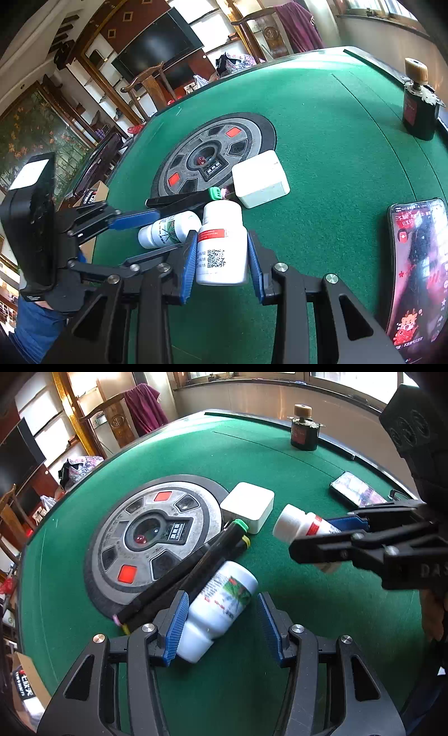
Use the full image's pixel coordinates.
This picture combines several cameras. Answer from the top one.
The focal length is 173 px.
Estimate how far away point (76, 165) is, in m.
2.316
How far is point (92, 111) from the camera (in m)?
2.483
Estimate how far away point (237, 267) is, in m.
0.093
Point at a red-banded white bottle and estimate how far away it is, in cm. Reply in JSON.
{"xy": [221, 246], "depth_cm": 9.8}
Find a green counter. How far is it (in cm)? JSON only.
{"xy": [322, 145], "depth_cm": 17.1}
